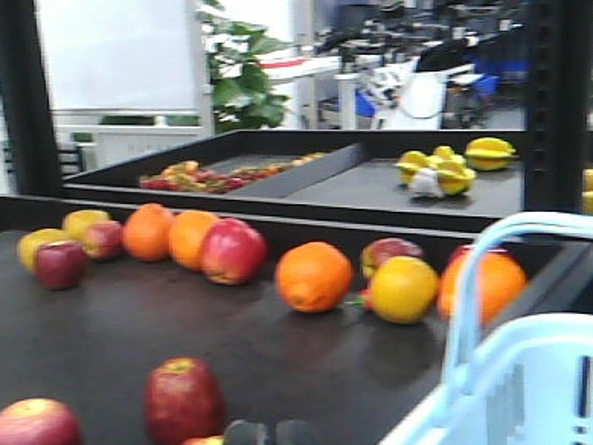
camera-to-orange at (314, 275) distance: 0.940 m
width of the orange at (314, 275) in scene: 0.094 m
